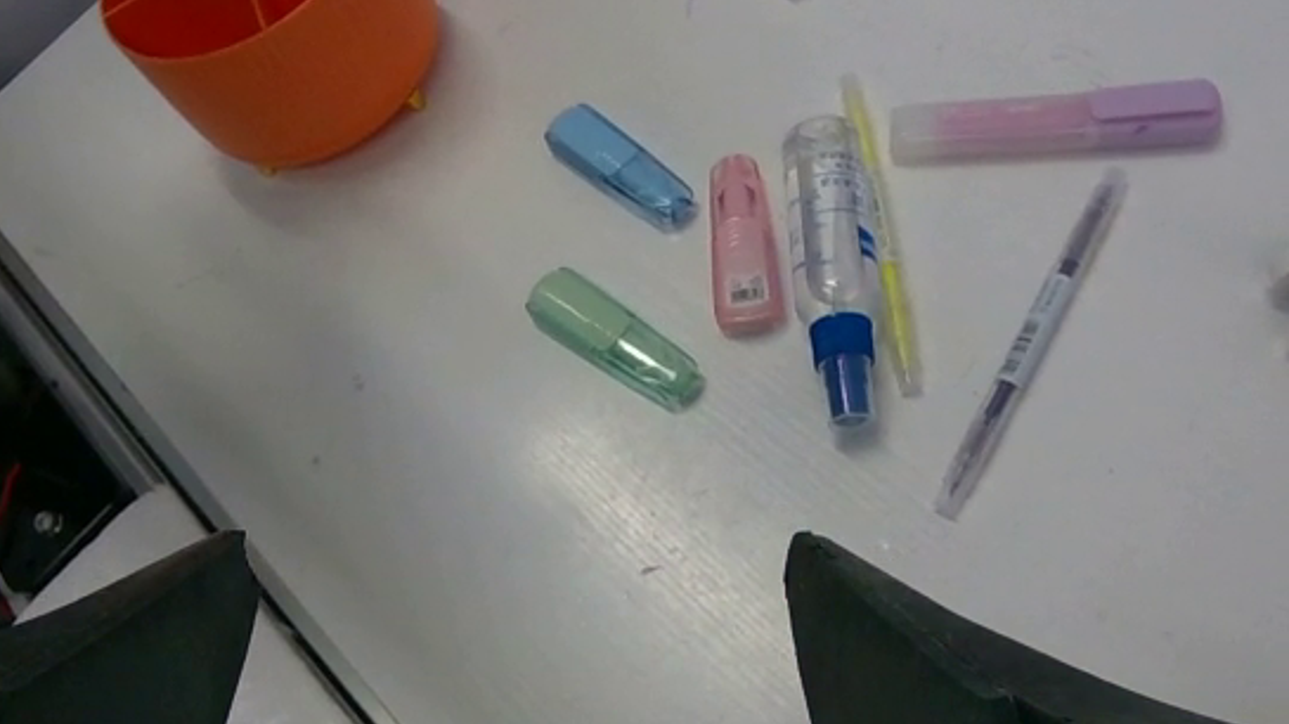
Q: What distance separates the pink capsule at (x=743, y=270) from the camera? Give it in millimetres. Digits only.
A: 373
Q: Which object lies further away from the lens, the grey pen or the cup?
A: cup
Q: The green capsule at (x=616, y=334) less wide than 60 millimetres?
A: yes
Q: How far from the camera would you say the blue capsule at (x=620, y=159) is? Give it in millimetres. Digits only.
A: 415
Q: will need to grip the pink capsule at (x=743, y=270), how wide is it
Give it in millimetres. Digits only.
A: 27
